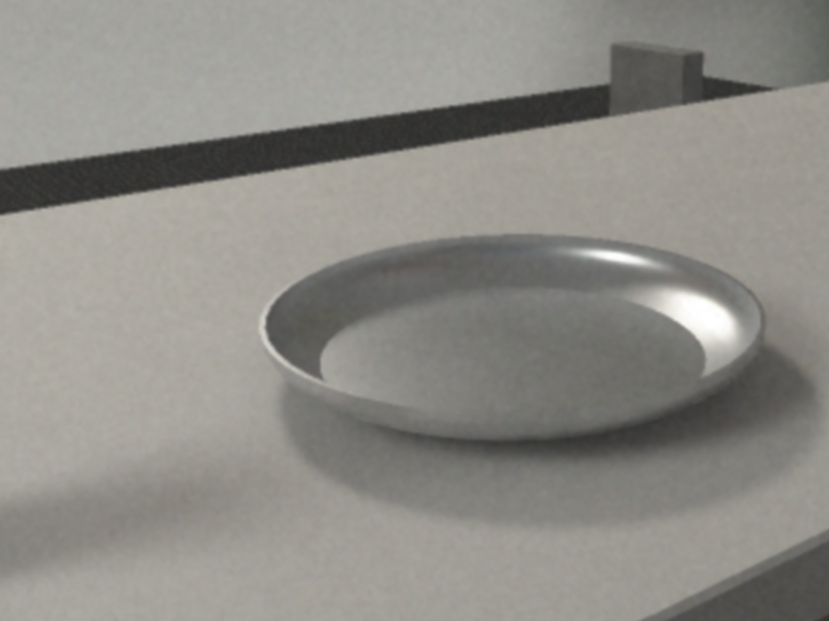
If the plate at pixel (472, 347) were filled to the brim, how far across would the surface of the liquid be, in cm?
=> 19.0
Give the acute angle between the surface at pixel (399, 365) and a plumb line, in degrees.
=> 90
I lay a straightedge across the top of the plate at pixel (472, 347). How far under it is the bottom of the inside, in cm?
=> 1.9
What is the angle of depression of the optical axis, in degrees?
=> 20
